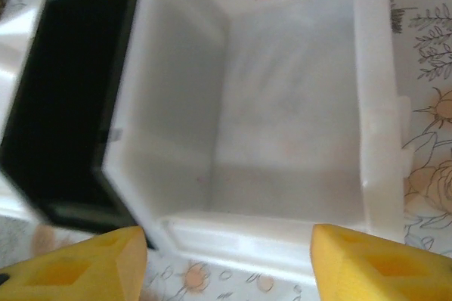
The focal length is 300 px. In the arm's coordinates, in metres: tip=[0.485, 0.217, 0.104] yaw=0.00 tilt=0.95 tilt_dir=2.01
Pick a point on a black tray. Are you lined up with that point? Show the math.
Black tray: pixel (64, 97)
Where the gripper would land, going straight down: (273, 241)
Offset right in the picture ~ -0.167 m
Offset up in the picture ~ 0.112 m
Picture right, in the arm's axes = (cos(yaw), sin(yaw)) = (cos(0.00), sin(0.00)) = (1.000, 0.000)
Picture up, in the arm's axes = (-sin(yaw), cos(yaw)) = (0.000, 1.000)
Move = offset right * picture right + offset up * picture up = -0.167 * (1.000, 0.000) + 0.112 * (0.000, 1.000) = (-0.167, 0.112) m
Target = tip + move = (0.485, 0.217) + (-0.167, 0.112) = (0.318, 0.329) m
Length of the move = sqrt((-0.167)**2 + 0.112**2) = 0.201 m
Lined up (within 0.02 m)? 0.201 >= 0.02, so no
